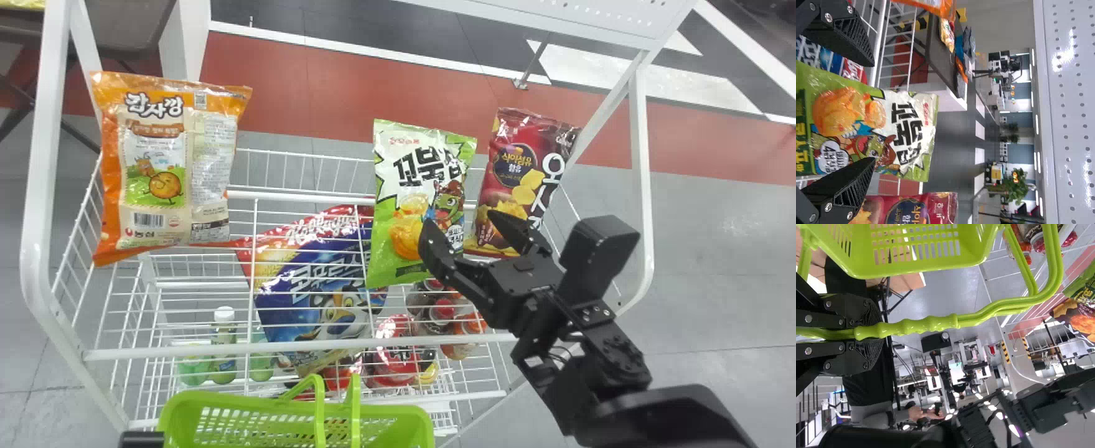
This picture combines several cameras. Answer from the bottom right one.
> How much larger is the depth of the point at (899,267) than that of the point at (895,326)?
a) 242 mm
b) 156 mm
b
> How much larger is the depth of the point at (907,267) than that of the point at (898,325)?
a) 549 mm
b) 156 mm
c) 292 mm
b
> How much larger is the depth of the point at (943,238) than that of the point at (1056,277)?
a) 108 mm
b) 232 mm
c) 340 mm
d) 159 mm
d
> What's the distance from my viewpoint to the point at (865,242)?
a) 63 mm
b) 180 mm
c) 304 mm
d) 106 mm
c
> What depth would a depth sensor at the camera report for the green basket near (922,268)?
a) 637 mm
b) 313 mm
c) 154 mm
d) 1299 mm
b
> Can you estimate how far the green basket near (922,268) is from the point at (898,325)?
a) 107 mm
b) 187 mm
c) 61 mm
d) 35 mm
b
